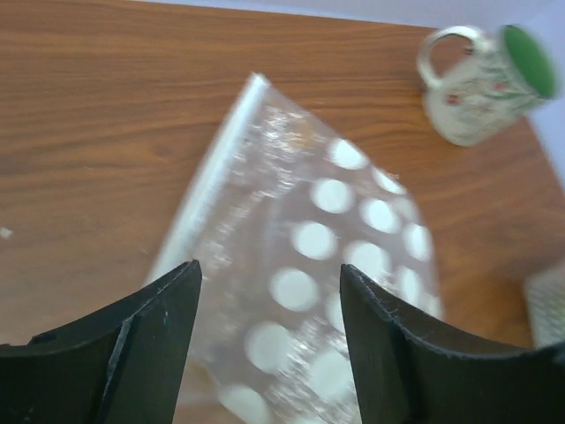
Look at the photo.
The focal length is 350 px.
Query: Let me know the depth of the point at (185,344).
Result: 5.2 inches.
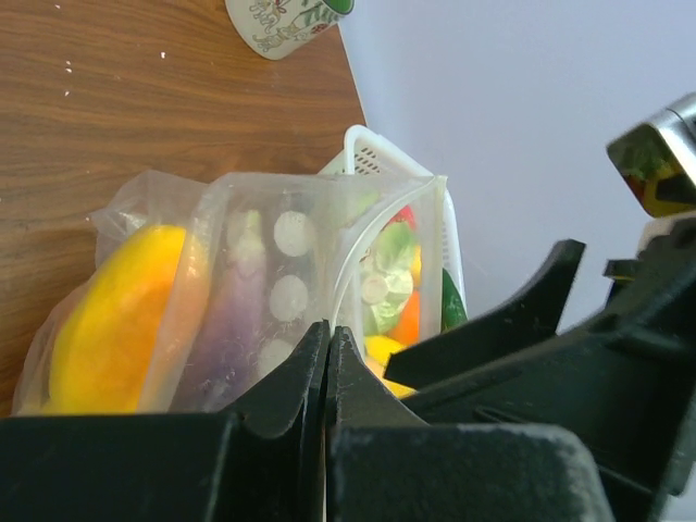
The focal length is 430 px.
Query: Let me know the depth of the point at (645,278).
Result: 4.8 inches.
